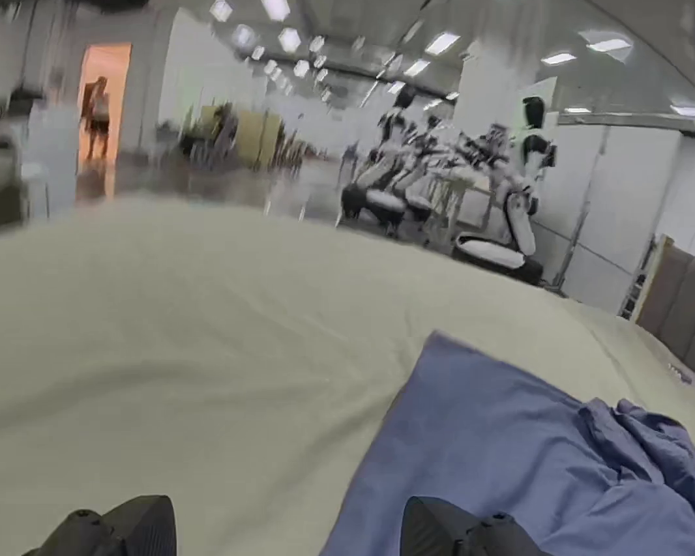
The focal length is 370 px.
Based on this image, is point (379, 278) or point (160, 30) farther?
point (160, 30)

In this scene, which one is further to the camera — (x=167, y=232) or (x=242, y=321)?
(x=167, y=232)

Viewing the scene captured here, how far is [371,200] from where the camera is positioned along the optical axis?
3967 millimetres

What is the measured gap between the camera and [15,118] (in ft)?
5.214

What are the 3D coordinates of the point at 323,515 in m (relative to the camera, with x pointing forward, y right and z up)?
(0.220, -0.012, -0.163)

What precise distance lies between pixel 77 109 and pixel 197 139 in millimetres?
4680

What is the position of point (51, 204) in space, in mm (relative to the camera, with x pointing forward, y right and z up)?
(2020, -2028, 615)

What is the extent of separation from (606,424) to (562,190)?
403.3 cm

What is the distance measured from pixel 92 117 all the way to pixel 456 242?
7.326 meters

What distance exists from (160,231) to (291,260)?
30.8cm

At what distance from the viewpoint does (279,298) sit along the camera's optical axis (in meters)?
0.554

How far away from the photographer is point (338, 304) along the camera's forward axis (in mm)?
585

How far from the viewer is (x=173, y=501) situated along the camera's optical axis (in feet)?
0.642

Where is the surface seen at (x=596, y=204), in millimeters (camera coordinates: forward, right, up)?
(3067, 2383, 774)

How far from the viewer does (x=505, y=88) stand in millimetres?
5520

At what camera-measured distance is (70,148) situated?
6.925 ft

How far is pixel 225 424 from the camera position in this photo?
28.0cm

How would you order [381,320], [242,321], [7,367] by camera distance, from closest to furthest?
[7,367] → [242,321] → [381,320]

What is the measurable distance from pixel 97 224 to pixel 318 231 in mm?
598

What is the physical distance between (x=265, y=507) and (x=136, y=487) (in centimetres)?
9.3

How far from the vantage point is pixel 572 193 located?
136.59 inches

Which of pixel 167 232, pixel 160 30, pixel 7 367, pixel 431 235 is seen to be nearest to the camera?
pixel 7 367
